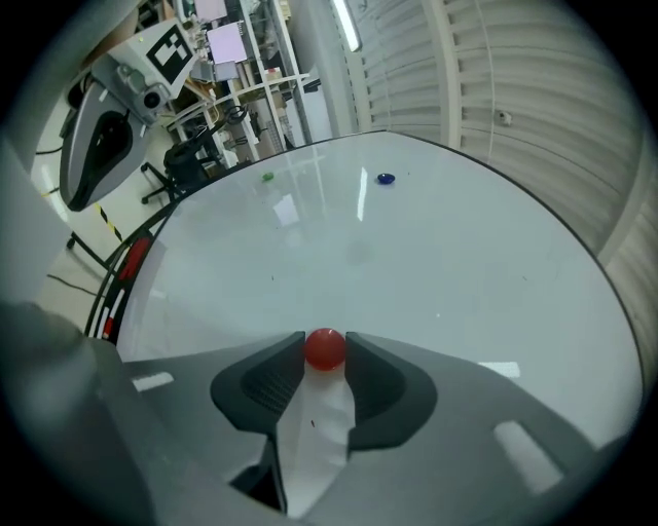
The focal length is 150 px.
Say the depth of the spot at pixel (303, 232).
approx. 191 mm

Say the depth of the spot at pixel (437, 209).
approx. 183 mm

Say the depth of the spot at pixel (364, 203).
approx. 209 mm

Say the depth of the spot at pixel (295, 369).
approx. 91 mm

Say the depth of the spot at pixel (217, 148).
approx. 1332 mm

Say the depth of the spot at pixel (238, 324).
approx. 128 mm

